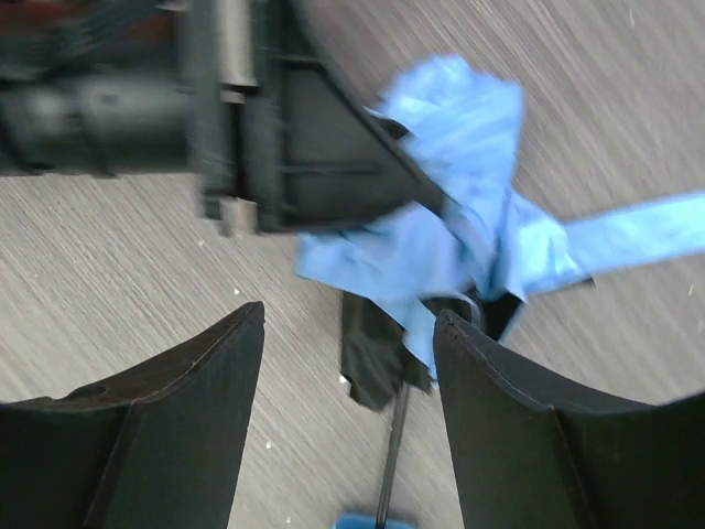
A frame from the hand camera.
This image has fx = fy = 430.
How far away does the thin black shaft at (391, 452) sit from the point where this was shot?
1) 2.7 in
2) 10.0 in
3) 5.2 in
2)

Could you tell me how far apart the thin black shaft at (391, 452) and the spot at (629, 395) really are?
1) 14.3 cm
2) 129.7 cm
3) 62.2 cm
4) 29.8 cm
1)

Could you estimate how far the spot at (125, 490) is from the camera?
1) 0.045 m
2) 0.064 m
2)

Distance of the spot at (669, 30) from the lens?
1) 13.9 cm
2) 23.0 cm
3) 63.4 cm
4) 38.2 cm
2)

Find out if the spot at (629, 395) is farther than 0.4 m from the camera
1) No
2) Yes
1)

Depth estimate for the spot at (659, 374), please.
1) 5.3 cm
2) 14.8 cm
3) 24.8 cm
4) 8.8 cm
3)

